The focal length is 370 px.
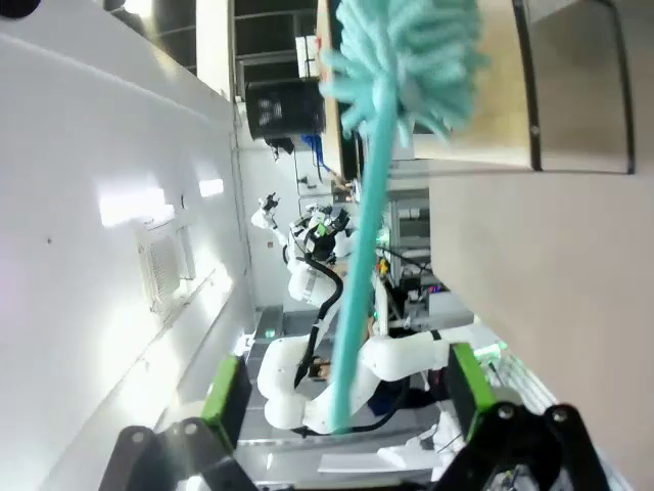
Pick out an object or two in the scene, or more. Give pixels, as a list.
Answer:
- duster [358,257]

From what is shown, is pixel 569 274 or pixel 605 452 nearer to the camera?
pixel 605 452

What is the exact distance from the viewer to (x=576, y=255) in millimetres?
471

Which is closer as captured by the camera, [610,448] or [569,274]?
[610,448]

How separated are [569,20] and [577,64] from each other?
6.3cm

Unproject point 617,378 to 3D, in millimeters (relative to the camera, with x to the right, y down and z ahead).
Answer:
(401, 165, 363)

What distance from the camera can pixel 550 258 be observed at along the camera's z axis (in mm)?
552

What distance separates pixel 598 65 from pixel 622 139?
0.321 feet

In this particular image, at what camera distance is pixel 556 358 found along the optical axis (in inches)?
21.08

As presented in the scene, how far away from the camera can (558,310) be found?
1.743 feet

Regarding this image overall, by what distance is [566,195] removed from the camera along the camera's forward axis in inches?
19.02

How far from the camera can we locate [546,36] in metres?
0.405

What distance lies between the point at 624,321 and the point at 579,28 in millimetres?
382

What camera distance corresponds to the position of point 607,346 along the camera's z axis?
39.4 cm

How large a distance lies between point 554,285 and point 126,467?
64.6 cm

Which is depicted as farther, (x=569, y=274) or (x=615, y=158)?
(x=569, y=274)

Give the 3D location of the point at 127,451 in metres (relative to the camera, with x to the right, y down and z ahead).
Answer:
(-0.050, 0.050, 0.078)

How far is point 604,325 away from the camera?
0.404m
